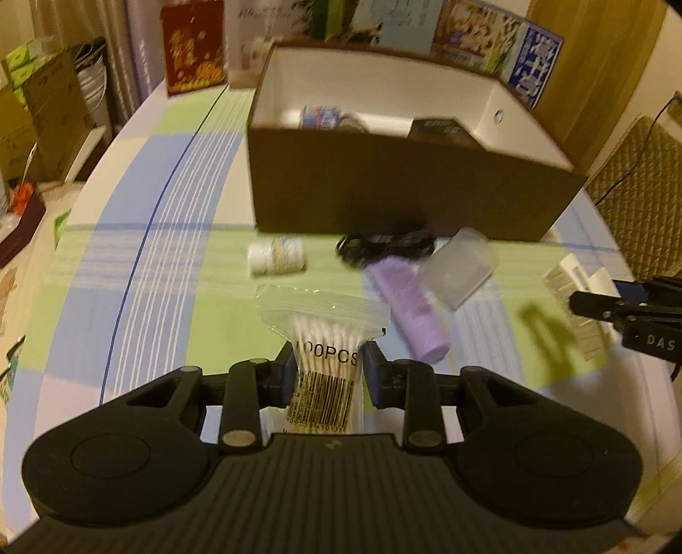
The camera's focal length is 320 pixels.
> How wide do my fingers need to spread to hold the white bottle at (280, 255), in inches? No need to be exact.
1 in
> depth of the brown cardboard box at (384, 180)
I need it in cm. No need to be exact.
25 cm
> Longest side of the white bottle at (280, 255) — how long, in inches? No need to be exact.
2 in
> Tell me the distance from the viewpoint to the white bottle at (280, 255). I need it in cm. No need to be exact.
26 cm
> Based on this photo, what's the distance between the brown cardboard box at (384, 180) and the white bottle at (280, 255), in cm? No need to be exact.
11 cm
